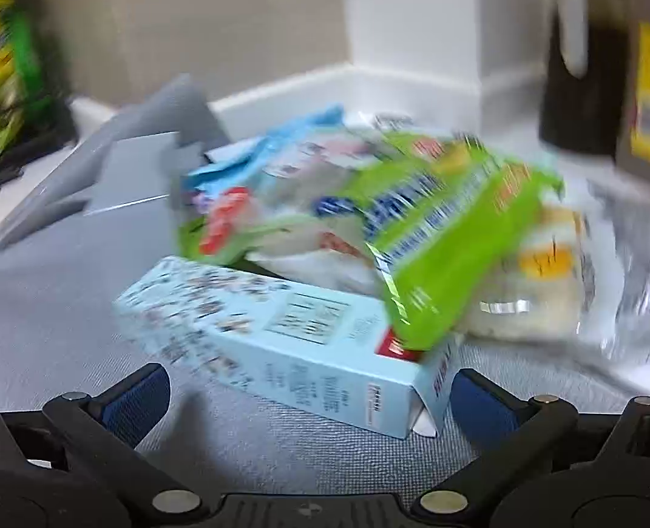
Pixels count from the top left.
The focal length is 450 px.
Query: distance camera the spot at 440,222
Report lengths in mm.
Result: 153 mm
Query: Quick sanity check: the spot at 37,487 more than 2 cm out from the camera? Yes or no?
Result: Yes
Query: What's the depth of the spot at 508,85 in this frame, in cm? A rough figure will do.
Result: 36 cm
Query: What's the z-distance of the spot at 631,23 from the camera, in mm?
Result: 248 mm
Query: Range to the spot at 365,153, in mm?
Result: 196 mm
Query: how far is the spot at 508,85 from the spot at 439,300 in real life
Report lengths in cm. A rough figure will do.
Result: 30 cm
